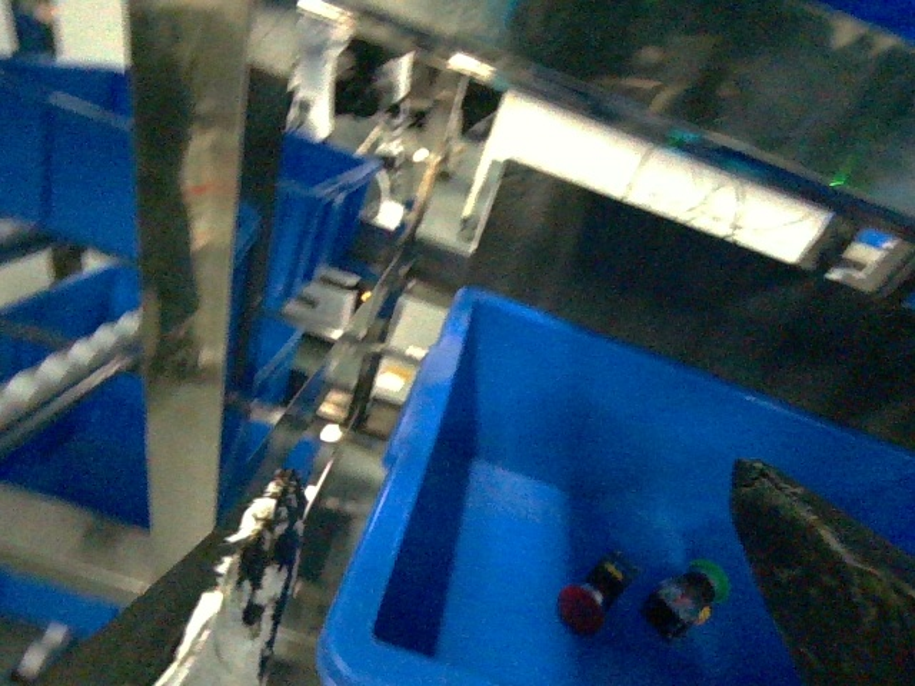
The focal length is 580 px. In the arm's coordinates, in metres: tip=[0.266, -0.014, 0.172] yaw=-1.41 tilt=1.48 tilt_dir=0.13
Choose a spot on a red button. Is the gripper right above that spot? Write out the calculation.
Red button: pixel (582, 608)
Spot straight below the gripper: below the image
Error right in the image ≈ 0.176 m
Error up in the image ≈ 0.172 m
Image right, in the arm's axes = (cos(yaw), sin(yaw)) = (cos(-1.41), sin(-1.41)) = (0.160, -0.987)
Image up, in the arm's axes = (-sin(yaw), cos(yaw)) = (0.987, 0.160)
Move = error right * image right + error up * image up = 0.176 * (0.160, -0.987) + 0.172 * (0.987, 0.160) = (0.198, -0.146) m
Target = tip + move = (0.266, -0.014) + (0.198, -0.146) = (0.464, -0.160) m
Length of the move = sqrt(0.198^2 + (-0.146)^2) = 0.246 m
Lined up (within 0.02 m)? 0.246 >= 0.02, so no
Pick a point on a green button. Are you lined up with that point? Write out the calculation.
Green button: pixel (689, 598)
Spot straight below the gripper: below the image
Error right in the image ≈ 0.272 m
Error up in the image ≈ 0.192 m
Image right, in the arm's axes = (cos(yaw), sin(yaw)) = (cos(-1.41), sin(-1.41)) = (0.160, -0.987)
Image up, in the arm's axes = (-sin(yaw), cos(yaw)) = (0.987, 0.160)
Move = error right * image right + error up * image up = 0.272 * (0.160, -0.987) + 0.192 * (0.987, 0.160) = (0.233, -0.238) m
Target = tip + move = (0.266, -0.014) + (0.233, -0.238) = (0.499, -0.252) m
Length of the move = sqrt(0.233^2 + (-0.238)^2) = 0.333 m
Lined up (within 0.02 m)? 0.333 >= 0.02, so no
